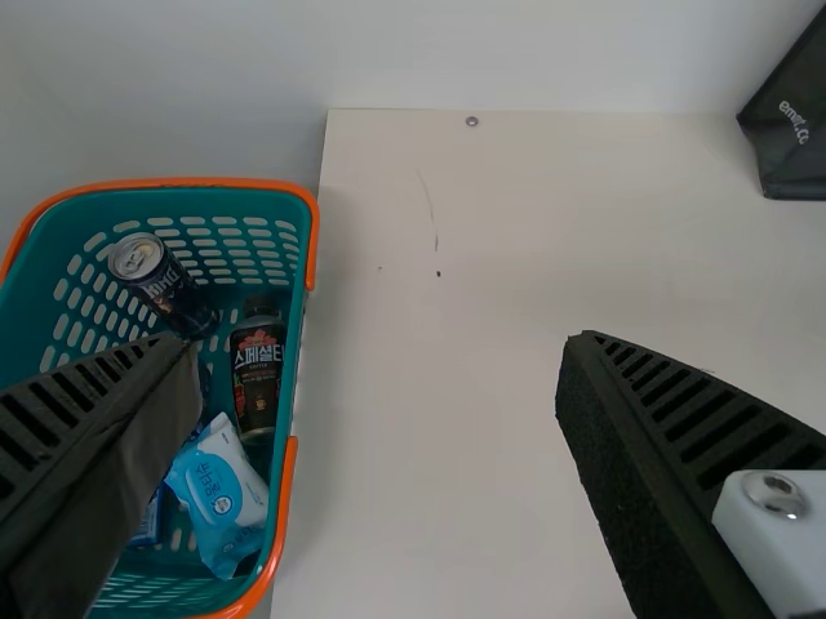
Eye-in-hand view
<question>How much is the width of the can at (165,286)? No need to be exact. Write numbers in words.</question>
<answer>Five centimetres</answer>
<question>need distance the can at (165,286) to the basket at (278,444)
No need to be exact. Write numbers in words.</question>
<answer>Twenty-four centimetres</answer>
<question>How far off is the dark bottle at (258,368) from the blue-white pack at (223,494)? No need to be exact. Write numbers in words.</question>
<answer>Thirteen centimetres</answer>
